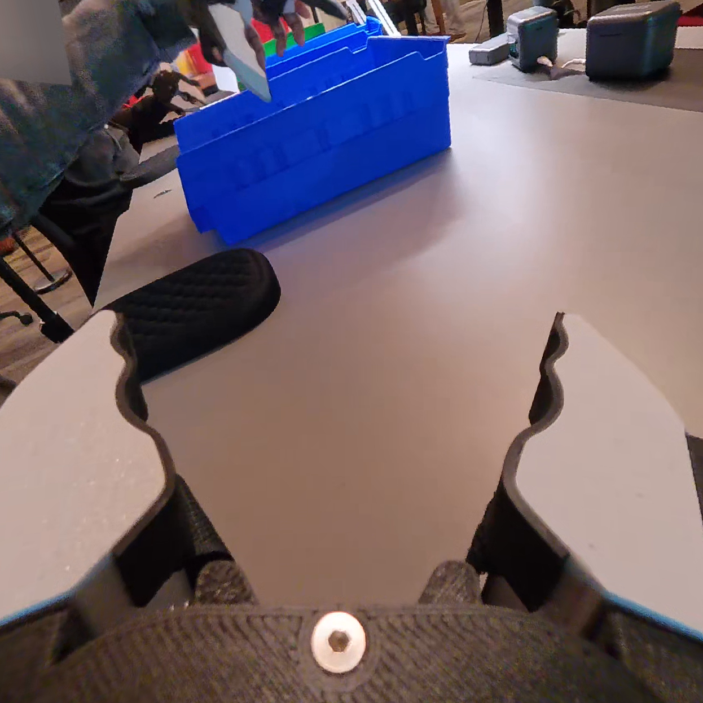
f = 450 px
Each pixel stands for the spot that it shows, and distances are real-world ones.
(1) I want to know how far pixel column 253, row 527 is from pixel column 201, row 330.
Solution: 0.16 m.
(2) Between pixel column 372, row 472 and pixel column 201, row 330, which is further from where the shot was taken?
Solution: Pixel column 201, row 330.
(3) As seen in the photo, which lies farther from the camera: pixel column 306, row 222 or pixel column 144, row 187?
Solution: Pixel column 144, row 187.
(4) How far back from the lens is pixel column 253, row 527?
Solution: 0.22 m.
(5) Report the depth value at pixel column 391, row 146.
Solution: 0.46 m.
